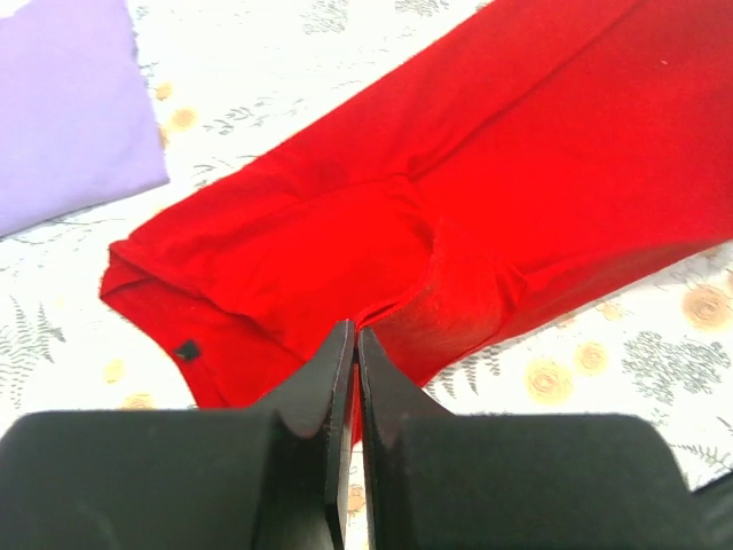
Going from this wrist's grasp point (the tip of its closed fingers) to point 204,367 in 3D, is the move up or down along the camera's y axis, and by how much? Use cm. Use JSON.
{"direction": "down", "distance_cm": 5.3}

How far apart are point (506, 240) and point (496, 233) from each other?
1.0 cm

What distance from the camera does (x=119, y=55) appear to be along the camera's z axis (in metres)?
0.418

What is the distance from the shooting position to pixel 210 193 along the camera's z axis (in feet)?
1.269

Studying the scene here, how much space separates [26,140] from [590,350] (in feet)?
1.694

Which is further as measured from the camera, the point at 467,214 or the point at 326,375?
the point at 467,214

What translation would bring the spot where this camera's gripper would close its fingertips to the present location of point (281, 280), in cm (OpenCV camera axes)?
(-6.1, -1.7, 22.1)

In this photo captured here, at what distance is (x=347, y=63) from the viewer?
428mm

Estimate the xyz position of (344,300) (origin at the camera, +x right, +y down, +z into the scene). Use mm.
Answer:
(-11, 18, 368)

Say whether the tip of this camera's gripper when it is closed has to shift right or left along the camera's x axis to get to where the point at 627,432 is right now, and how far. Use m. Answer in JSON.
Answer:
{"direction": "right", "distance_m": 0.021}

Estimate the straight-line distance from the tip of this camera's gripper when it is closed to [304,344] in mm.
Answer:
219

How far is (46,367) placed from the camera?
0.371 meters

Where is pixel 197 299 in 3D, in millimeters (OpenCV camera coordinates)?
(-134, 17, 374)

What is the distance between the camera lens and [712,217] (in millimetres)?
376

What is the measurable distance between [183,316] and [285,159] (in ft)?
0.527

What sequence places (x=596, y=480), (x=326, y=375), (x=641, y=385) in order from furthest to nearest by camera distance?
(x=641, y=385) → (x=326, y=375) → (x=596, y=480)

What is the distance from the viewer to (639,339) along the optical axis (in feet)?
1.171

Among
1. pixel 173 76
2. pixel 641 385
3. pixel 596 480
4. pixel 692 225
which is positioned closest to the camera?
pixel 596 480

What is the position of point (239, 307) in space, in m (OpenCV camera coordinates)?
(-0.094, 0.023, 0.360)

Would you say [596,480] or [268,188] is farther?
[268,188]

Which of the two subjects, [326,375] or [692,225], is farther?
[692,225]

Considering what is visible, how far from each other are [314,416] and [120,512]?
0.151 feet

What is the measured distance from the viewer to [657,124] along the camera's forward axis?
1.305 feet

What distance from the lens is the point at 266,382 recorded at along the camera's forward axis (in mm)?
356

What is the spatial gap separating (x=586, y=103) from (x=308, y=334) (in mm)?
324

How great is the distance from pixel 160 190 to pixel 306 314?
17.8 centimetres

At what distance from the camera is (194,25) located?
44.5 centimetres
